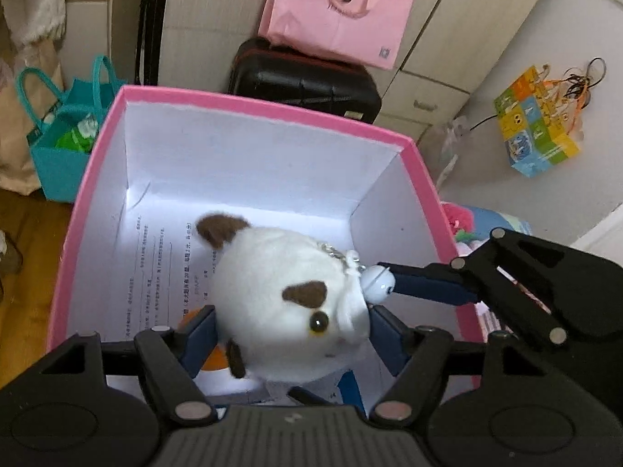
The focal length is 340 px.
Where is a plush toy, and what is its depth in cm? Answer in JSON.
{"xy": [288, 297], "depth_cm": 13.1}
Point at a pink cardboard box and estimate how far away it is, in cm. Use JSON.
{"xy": [173, 155], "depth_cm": 22.4}
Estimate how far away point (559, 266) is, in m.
0.111
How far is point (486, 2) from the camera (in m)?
0.697
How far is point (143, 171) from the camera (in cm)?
23.2
